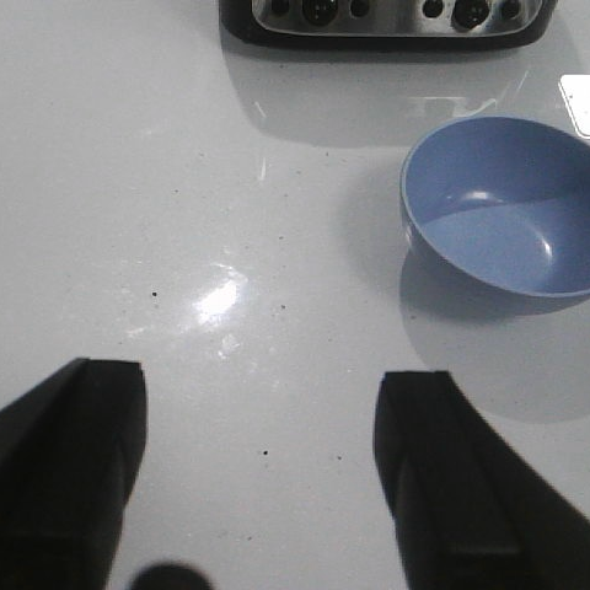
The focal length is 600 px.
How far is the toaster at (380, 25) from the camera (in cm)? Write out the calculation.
True size ≈ 25.1 cm
Edges: (224, 25), (546, 25)
Apparent size = 546 − 224 = 322 px
Distance from the camera = focal length × true size / apparent size = 600 × 25.1 / 322 = 46.8 cm
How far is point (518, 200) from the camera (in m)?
0.398
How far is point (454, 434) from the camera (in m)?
0.093
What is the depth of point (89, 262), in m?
0.376
